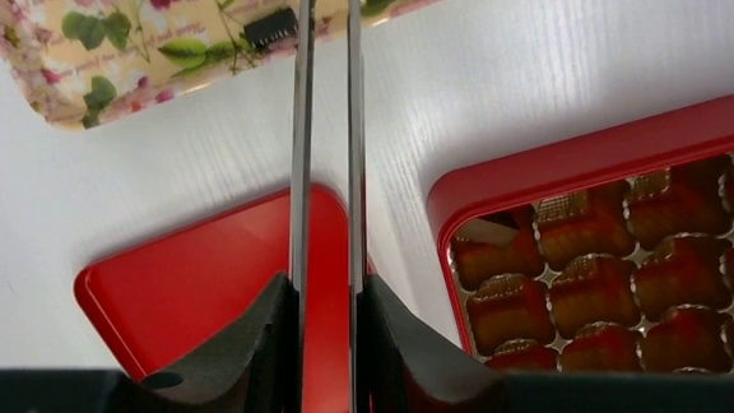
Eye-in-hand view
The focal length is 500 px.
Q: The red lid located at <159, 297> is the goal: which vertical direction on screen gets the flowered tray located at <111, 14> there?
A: down
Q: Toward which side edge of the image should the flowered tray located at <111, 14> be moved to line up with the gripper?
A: right
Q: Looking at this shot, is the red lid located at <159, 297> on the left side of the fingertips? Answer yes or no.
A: yes
